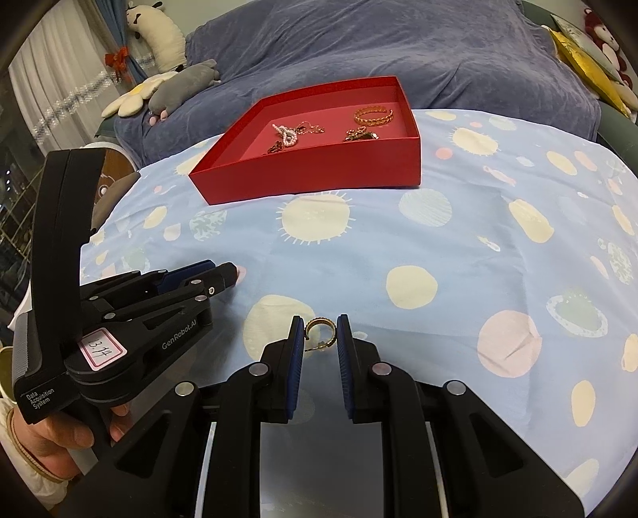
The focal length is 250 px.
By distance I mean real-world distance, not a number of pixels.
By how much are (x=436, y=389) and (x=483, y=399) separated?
2.80 inches

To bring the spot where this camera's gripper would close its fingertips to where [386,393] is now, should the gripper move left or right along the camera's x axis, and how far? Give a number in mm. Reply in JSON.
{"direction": "right", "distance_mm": 20}

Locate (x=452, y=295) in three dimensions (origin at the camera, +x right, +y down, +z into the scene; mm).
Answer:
(87, 24, 142)

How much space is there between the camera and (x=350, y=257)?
0.592 ft

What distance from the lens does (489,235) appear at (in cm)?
15.9

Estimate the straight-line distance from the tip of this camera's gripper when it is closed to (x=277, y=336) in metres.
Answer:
0.041

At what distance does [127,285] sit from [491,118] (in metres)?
0.487

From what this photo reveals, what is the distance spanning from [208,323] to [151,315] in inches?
1.27

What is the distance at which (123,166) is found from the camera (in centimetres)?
88.6

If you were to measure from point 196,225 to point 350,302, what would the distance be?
18.9cm

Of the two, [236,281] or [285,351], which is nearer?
[285,351]

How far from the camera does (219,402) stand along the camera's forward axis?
0.210 feet

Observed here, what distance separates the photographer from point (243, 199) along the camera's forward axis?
0.843 ft

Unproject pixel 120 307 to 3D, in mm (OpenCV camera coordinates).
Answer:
(-135, 33, 124)

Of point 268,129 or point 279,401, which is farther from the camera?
point 268,129

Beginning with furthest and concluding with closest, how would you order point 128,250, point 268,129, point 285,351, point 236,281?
point 268,129
point 128,250
point 236,281
point 285,351

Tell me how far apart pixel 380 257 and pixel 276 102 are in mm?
358

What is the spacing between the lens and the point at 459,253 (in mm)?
158

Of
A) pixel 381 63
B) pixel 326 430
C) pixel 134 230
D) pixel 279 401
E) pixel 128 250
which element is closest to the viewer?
pixel 279 401

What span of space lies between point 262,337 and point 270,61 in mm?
1264

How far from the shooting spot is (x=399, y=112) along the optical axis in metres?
0.302

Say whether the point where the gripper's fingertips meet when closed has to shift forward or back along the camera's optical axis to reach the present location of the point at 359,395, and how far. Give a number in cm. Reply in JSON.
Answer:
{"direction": "back", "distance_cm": 6.2}

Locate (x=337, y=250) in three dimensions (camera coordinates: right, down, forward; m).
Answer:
(0.014, -0.007, 0.187)

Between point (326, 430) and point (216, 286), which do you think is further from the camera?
point (216, 286)

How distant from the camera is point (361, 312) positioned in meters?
0.153

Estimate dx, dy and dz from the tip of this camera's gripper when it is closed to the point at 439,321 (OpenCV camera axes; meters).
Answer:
(0.073, 0.002, 0.006)

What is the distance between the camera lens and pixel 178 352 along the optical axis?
0.093 m
